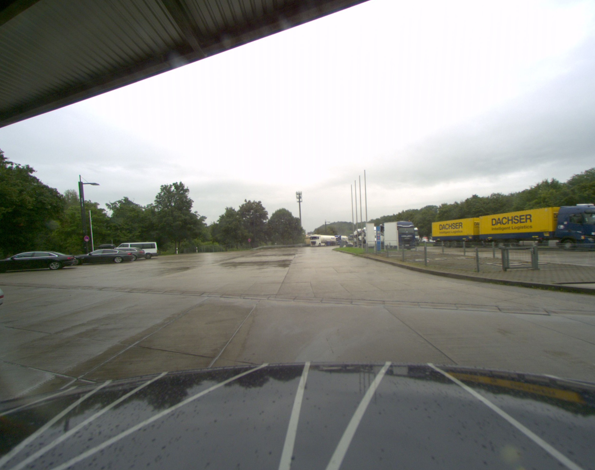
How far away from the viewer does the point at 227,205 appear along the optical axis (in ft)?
187

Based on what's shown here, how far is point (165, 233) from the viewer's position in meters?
42.5

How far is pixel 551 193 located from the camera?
3529 centimetres

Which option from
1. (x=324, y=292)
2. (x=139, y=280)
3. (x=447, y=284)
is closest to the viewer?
(x=324, y=292)

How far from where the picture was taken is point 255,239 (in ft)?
202

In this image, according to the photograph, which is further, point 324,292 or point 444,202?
point 444,202

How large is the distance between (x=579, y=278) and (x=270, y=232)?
55.9 m

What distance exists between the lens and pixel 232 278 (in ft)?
36.9

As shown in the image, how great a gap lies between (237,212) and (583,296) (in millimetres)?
61352

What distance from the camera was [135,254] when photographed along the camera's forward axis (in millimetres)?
26029

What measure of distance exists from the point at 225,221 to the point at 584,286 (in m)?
55.5

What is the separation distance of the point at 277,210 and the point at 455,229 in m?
45.3

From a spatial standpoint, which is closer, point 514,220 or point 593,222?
point 593,222

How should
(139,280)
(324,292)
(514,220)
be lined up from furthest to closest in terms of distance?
1. (514,220)
2. (139,280)
3. (324,292)

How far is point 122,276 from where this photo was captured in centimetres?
1354

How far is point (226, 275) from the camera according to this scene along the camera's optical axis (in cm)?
1243

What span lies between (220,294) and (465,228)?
111 ft

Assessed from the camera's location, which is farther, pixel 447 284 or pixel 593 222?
pixel 593 222

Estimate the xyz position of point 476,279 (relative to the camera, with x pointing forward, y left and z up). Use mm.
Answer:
(8047, -6321, -1573)

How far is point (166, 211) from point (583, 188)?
6466 cm

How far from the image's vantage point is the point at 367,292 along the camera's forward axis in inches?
284

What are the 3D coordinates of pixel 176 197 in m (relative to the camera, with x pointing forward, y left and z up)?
(46.28, 22.63, 6.98)

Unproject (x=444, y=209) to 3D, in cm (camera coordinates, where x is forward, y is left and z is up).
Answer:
(5508, -3493, 597)
